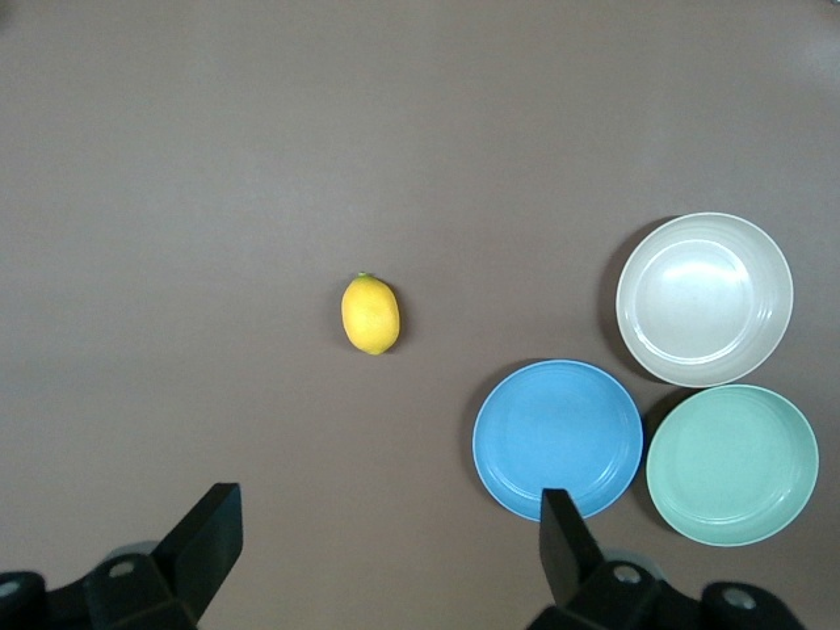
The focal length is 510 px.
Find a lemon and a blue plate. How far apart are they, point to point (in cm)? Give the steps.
Lemon: pixel (369, 302), depth ≈ 54.8 cm
Blue plate: pixel (558, 425), depth ≈ 60.9 cm
Difference across the image ≈ 26.4 cm
Depth difference = 60.9 - 54.8 = 6.1 cm
Total distance = √(difference across the image² + depth difference²) = √(26.4² + 6.1²) = 27.1 cm
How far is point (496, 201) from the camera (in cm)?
58.8
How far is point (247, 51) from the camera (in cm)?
57.8
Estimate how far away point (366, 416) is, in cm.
62.2
